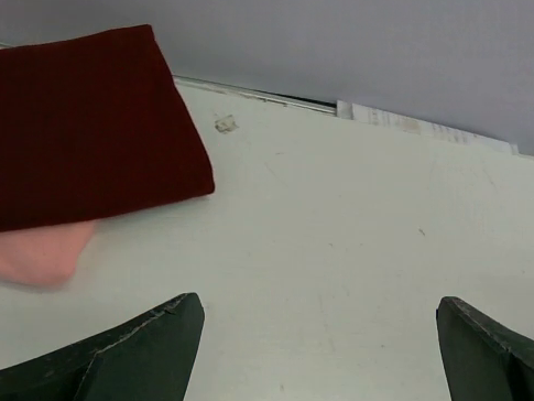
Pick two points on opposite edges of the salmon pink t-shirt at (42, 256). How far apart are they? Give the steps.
Real size ~ 4.8 cm
Opposite edges: (39, 229), (46, 288)
Size in pixels = sqrt((46 - 39)**2 + (288 - 229)**2) = 59 px
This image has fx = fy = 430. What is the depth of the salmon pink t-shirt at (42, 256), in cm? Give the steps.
Depth = focal length * real size / size in pixels = 430 * 4.8 / 59 = 35.0 cm
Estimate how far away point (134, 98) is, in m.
0.409
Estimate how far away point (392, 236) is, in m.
0.513
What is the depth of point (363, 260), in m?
0.481
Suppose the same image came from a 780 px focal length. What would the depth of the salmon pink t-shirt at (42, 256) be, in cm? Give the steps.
Depth = focal length * real size / size in pixels = 780 * 4.8 / 59 = 63.5 cm
